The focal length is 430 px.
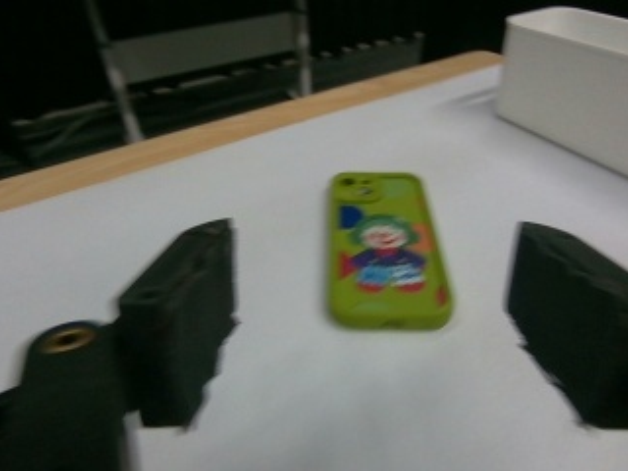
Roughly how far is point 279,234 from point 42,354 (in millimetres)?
251

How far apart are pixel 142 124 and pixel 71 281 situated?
1747mm

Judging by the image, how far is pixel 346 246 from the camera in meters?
0.287

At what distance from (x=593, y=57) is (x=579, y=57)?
0.011 metres

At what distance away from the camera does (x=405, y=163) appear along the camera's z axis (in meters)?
0.383

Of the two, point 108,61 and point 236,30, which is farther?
point 236,30

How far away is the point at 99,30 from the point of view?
1407 millimetres

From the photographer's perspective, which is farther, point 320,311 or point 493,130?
point 493,130

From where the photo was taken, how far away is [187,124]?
184.4cm

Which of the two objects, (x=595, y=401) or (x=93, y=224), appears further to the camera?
(x=93, y=224)

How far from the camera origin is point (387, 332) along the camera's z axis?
244 millimetres

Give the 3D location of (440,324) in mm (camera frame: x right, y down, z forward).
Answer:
(73, 52, 243)

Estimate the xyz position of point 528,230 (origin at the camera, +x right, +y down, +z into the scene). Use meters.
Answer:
(0.047, -0.001, 0.091)

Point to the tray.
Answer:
[625, 126]

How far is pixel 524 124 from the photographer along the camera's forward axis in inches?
16.41

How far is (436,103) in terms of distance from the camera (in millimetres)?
480

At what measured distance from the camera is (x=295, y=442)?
0.656 ft

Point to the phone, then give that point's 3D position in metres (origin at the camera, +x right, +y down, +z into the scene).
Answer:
(387, 252), at (0.049, 0.011, 0.280)

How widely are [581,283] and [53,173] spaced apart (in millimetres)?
470
